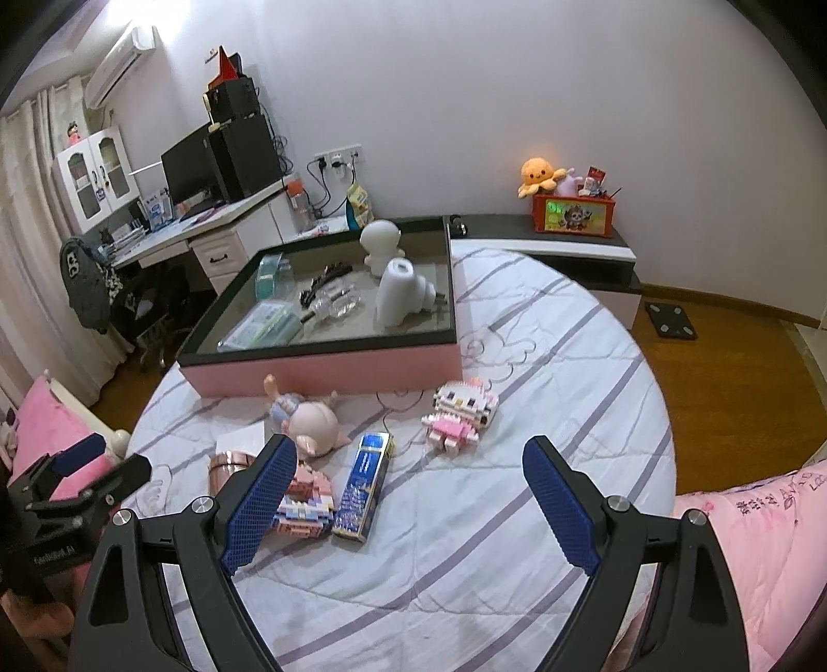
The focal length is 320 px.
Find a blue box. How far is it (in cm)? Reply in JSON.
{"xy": [362, 488], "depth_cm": 19.3}
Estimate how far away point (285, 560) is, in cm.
16.8
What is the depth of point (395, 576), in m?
0.156
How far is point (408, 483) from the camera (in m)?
0.202
